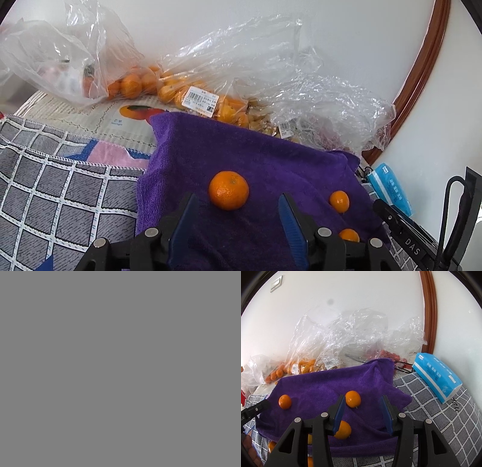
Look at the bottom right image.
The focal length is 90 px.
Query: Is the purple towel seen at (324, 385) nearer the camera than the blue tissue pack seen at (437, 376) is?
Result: no
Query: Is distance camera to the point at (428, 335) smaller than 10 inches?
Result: no
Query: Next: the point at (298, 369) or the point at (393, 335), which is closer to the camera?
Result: the point at (298, 369)
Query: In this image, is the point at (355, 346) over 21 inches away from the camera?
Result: no
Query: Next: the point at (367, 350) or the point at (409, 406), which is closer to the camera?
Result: the point at (409, 406)
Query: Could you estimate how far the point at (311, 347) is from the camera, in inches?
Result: 11.9 inches
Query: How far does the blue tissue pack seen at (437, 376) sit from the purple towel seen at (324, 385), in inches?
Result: 11.5 inches
